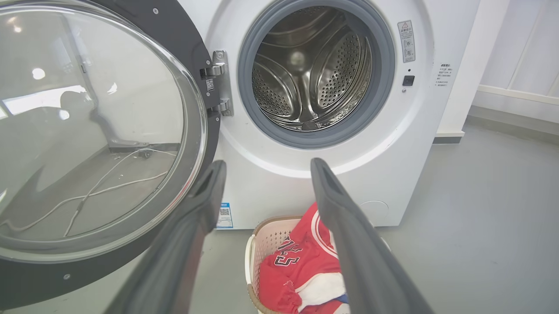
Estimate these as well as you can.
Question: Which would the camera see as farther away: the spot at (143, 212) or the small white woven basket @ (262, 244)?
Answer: the small white woven basket @ (262, 244)

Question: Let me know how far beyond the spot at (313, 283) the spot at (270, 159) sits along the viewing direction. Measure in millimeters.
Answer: 99 millimeters

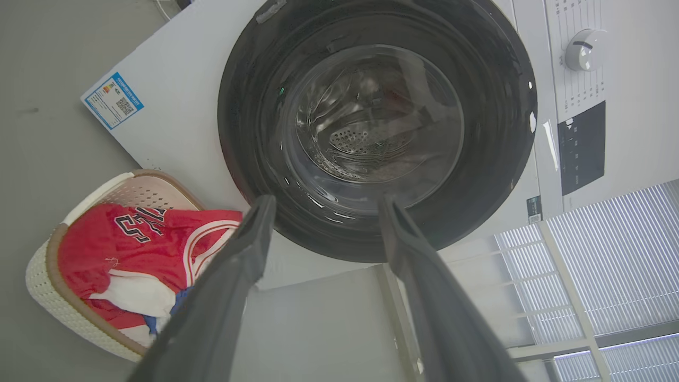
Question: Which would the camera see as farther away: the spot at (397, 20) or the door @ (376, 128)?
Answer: the door @ (376, 128)

